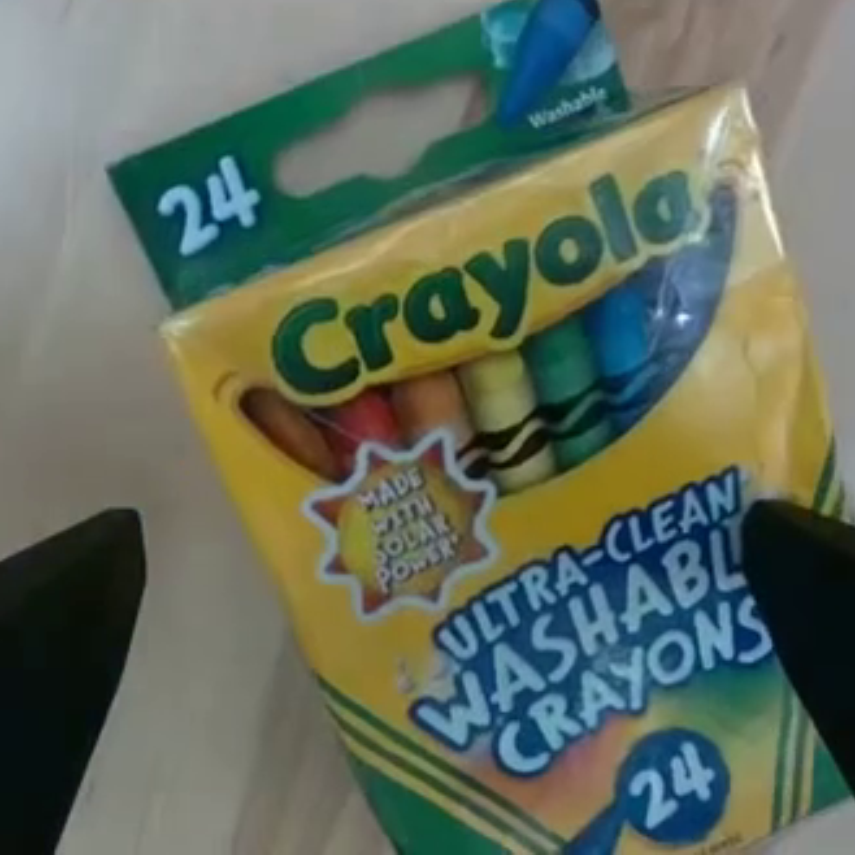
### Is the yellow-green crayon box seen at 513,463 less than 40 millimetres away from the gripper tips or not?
yep

